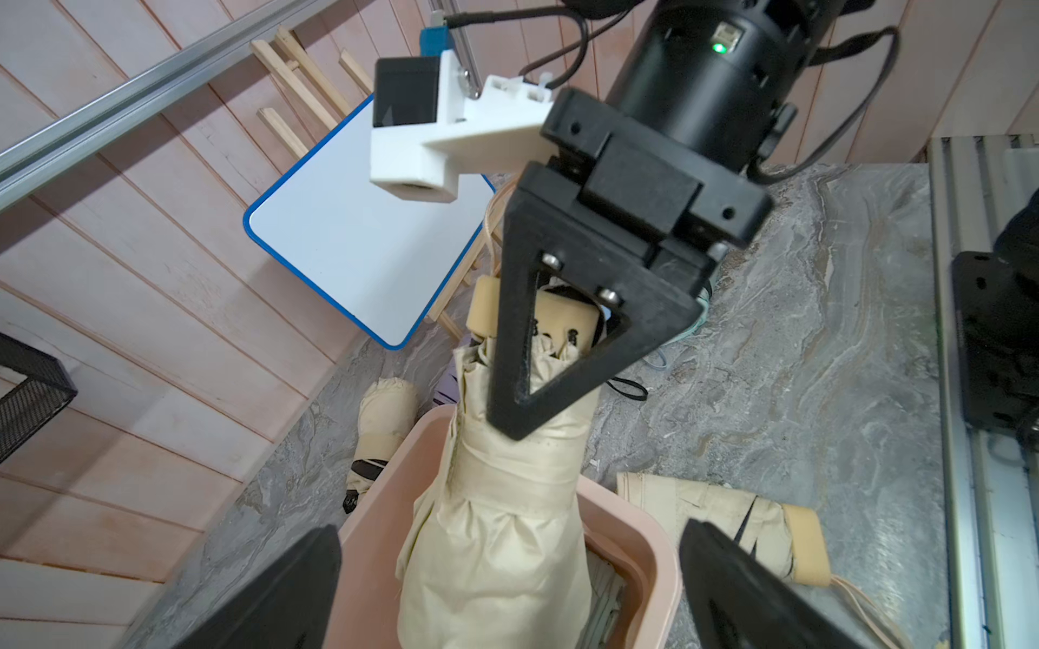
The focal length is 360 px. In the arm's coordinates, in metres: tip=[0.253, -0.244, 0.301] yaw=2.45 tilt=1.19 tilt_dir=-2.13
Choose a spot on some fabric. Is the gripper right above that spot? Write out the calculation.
Fabric: at (492, 564)
Going straight down, the gripper lands at: (557, 573)
Offset right in the image ≈ -0.020 m
Offset up in the image ≈ 0.000 m
Image right, in the arm's axes = (cos(yaw), sin(yaw)) = (cos(2.45), sin(2.45)) = (-0.770, 0.638)
Image up, in the arm's axes = (-sin(yaw), cos(yaw)) = (-0.638, -0.770)
Move = offset right * image right + offset up * image up = -0.020 * (-0.770, 0.638) + 0.000 * (-0.638, -0.770) = (0.015, -0.013) m
Target = tip + move = (0.253, -0.244) + (0.015, -0.013) = (0.268, -0.257) m
Distance to move = sqrt(0.015^2 + (-0.013)^2) = 0.01985 m
Lined up (within 0.02 m)? 0.01985 < 0.02, so yes
